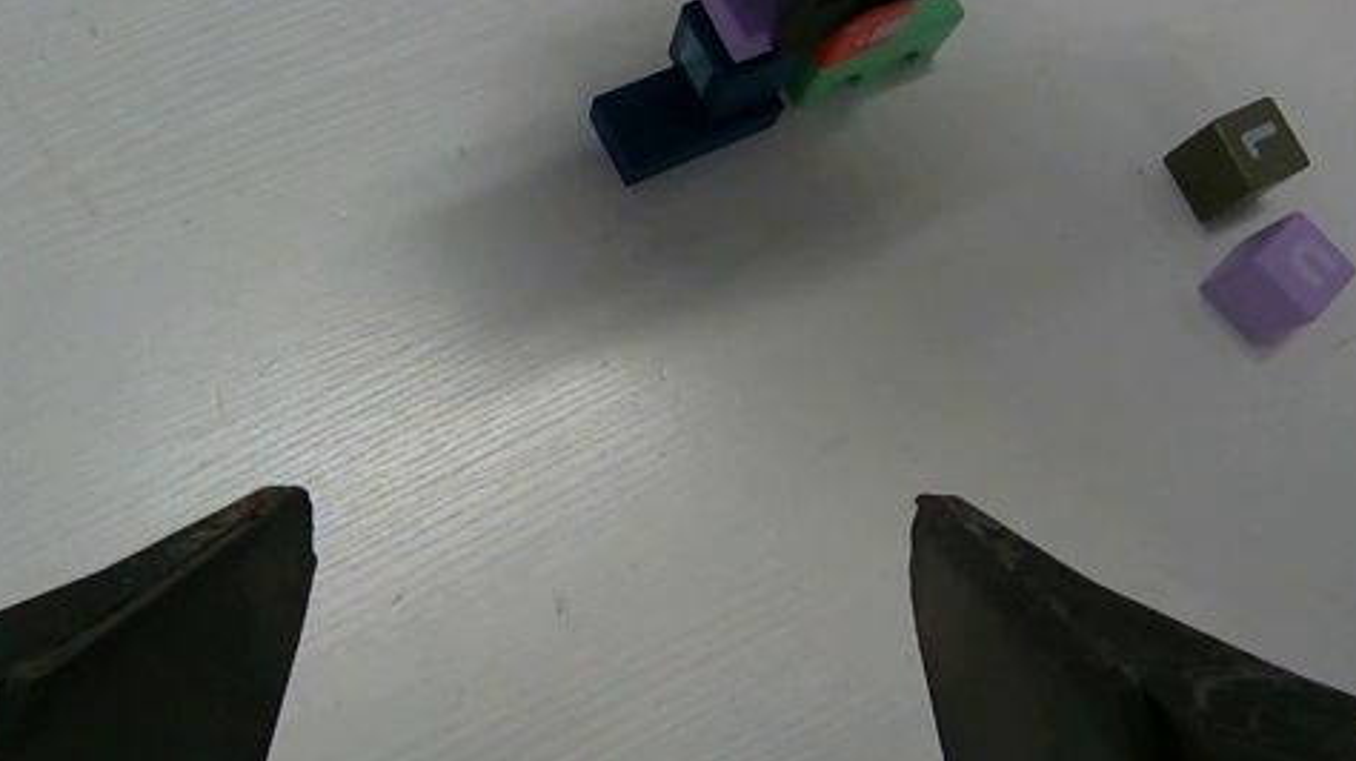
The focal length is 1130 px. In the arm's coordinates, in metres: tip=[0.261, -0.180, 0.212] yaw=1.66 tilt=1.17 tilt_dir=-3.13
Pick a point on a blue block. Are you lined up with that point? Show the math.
Blue block: pixel (656, 124)
Going straight down, the gripper lands at: (503, 628)
Error right in the image: about 0.042 m
Error up in the image: about 0.163 m
Image right, in the arm's axes = (cos(yaw), sin(yaw)) = (cos(1.66), sin(1.66)) = (-0.089, 0.996)
Image up, in the arm's axes = (-sin(yaw), cos(yaw)) = (-0.996, -0.089)
Move = error right * image right + error up * image up = 0.042 * (-0.089, 0.996) + 0.163 * (-0.996, -0.089) = (-0.166, 0.027) m
Goal = tip + move = (0.261, -0.180) + (-0.166, 0.027) = (0.095, -0.153) m
Length of the move = sqrt((-0.166)^2 + 0.027^2) = 0.168 m
Lined up (within 0.02 m)? 0.168 >= 0.02, so no
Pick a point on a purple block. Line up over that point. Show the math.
Purple block: pixel (1285, 273)
Going straight down, the gripper lands at: (503, 628)
Error right in the image: about 0.256 m
Error up in the image: about 0.120 m
Image right, in the arm's axes = (cos(yaw), sin(yaw)) = (cos(1.66), sin(1.66)) = (-0.089, 0.996)
Image up, in the arm's axes = (-sin(yaw), cos(yaw)) = (-0.996, -0.089)
Move = error right * image right + error up * image up = 0.256 * (-0.089, 0.996) + 0.120 * (-0.996, -0.089) = (-0.142, 0.244) m
Goal = tip + move = (0.261, -0.180) + (-0.142, 0.244) = (0.119, 0.064) m
Length of the move = sqrt((-0.142)^2 + 0.244^2) = 0.282 m
Lined up already (within 0.02 m)? 0.282 >= 0.02, so no
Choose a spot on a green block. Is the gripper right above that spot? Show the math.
Green block: pixel (936, 21)
Going straight down, the gripper lands at: (503, 628)
Error right in the image: about 0.135 m
Error up in the image: about 0.202 m
Image right, in the arm's axes = (cos(yaw), sin(yaw)) = (cos(1.66), sin(1.66)) = (-0.089, 0.996)
Image up, in the arm's axes = (-sin(yaw), cos(yaw)) = (-0.996, -0.089)
Move = error right * image right + error up * image up = 0.135 * (-0.089, 0.996) + 0.202 * (-0.996, -0.089) = (-0.213, 0.116) m
Goal = tip + move = (0.261, -0.180) + (-0.213, 0.116) = (0.048, -0.064) m
Length of the move = sqrt((-0.213)^2 + 0.116^2) = 0.243 m
Lined up (within 0.02 m)? 0.243 >= 0.02, so no
